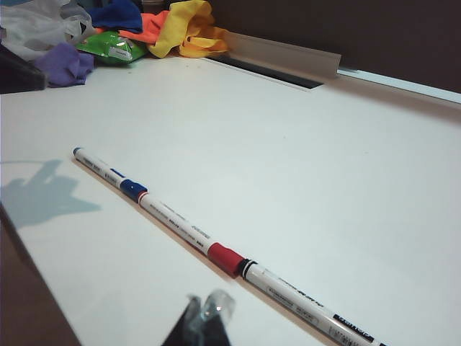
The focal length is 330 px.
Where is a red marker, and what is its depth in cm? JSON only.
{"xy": [191, 231], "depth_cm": 30.3}
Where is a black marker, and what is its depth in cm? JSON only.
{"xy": [302, 298], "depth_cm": 24.4}
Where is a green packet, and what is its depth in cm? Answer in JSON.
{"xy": [116, 47], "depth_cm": 78.7}
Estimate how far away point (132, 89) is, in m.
0.671
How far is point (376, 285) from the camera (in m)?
0.271
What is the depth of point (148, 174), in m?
0.406
